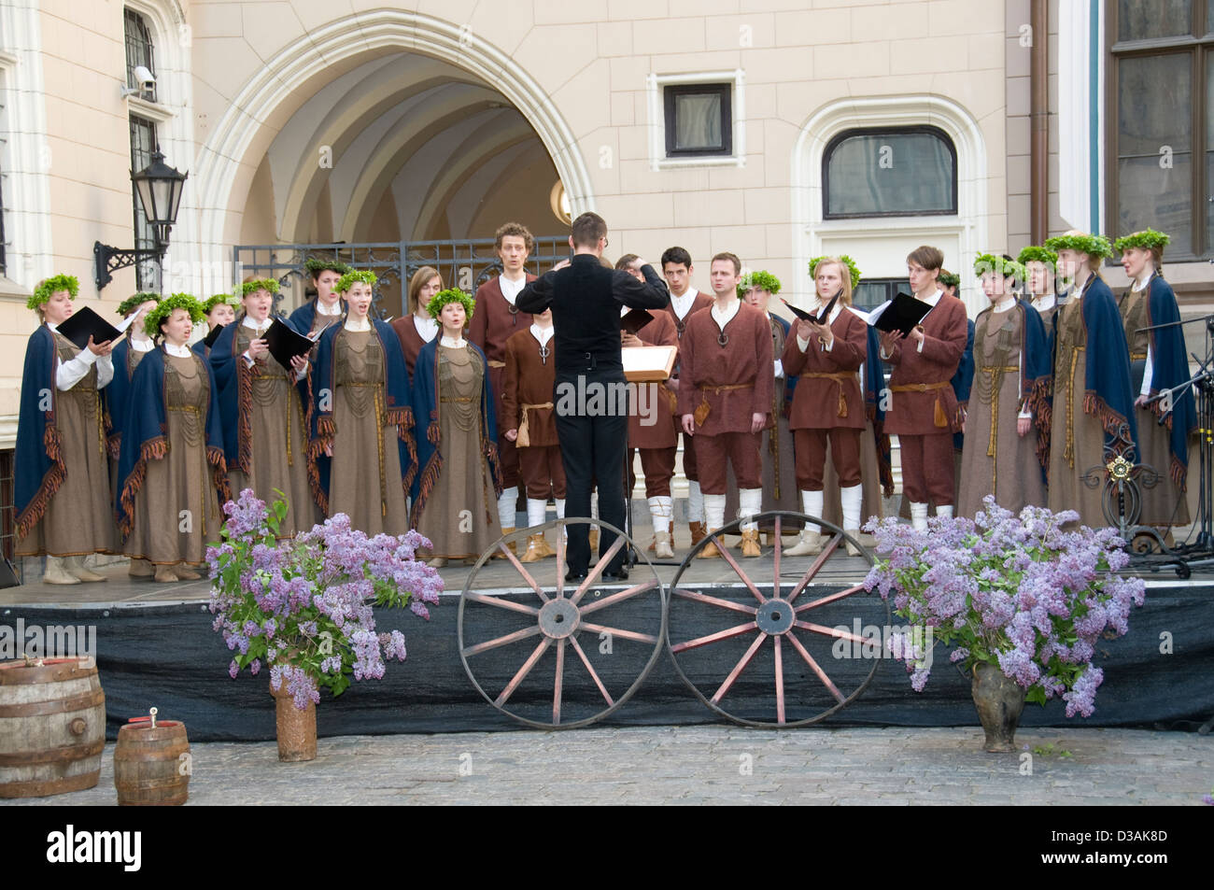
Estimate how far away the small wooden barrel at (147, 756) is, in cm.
561.7
